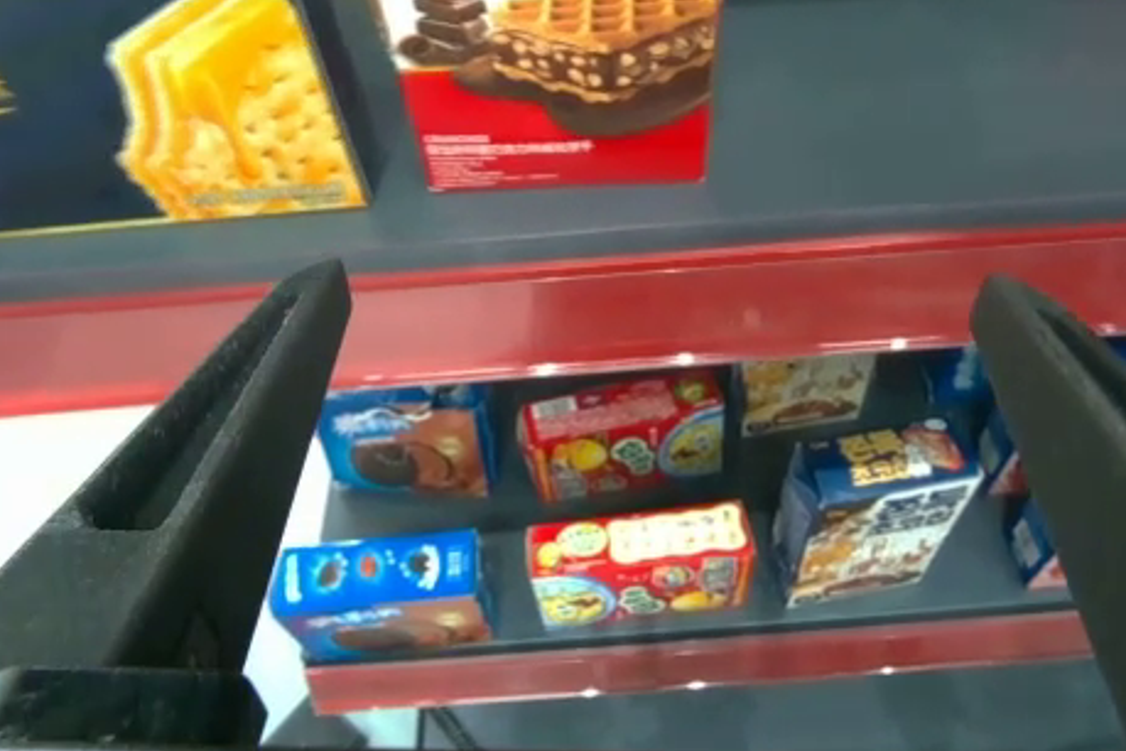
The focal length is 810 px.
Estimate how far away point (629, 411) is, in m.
0.554
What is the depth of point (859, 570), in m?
0.521
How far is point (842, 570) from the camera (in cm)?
51.7
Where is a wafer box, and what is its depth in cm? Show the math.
Pixel: (558, 25)
Endpoints: (386, 40), (715, 40)
Size in pixels = 715 - 386 = 329 px
Actual size ≈ 9.3 cm
Distance from the camera = focal length * actual size / size in pixels = 810 * 9.3 / 329 = 22.9 cm
